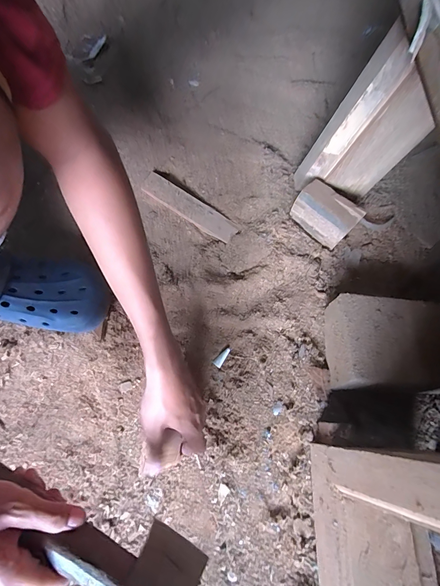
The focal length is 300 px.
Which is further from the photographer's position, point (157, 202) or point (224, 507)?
point (157, 202)

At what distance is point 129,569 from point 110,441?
18.1 cm

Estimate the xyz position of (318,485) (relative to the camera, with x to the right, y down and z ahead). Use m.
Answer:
(0.119, 0.232, 0.363)

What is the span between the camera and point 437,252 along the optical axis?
20.84 inches

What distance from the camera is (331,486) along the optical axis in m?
0.344

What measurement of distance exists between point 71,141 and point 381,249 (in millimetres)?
489

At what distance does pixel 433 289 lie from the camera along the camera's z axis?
1.597 ft

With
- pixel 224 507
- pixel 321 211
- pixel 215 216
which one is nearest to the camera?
pixel 224 507

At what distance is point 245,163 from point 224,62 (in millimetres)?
354

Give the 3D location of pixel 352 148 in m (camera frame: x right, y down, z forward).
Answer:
(0.208, -0.226, 0.469)

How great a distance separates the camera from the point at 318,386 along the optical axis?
0.416 m

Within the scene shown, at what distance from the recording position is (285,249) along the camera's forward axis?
510mm

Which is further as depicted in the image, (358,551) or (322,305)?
(322,305)

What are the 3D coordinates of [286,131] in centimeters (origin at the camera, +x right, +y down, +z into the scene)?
(14.1, -34.3, 63.7)

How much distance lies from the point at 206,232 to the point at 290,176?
0.194m

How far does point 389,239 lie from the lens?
531 millimetres

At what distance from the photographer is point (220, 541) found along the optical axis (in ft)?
1.248

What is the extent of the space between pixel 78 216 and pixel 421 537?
1.744ft

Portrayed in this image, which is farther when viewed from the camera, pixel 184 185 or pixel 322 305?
pixel 184 185

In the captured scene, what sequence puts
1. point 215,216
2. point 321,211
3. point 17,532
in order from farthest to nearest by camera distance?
point 215,216, point 321,211, point 17,532

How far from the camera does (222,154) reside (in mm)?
597

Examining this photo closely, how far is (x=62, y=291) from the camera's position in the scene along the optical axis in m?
0.432

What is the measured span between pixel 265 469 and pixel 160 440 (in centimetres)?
16.5
